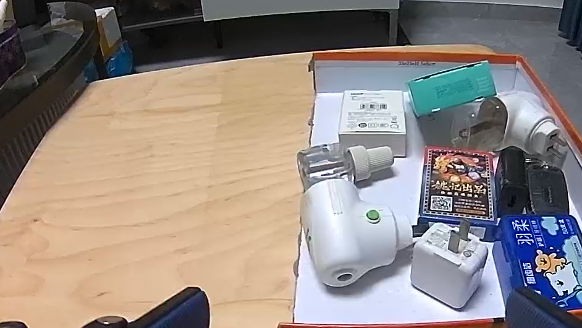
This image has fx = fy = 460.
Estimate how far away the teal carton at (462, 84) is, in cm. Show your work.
True size: about 6.9 cm
Opposite edges: (411, 99), (491, 76)
Apparent size = sqrt((491 - 411)^2 + (99 - 76)^2) = 83 px
Depth = focal length * true size / apparent size = 460 * 6.9 / 83 = 38.2 cm
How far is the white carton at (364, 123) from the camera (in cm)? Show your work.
True size: about 5.7 cm
Opposite edges: (339, 123), (405, 123)
Apparent size = 405 - 339 = 66 px
Depth = focal length * true size / apparent size = 460 * 5.7 / 66 = 39.7 cm
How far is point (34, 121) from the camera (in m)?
0.44
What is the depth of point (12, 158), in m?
0.44
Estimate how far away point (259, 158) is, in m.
0.41
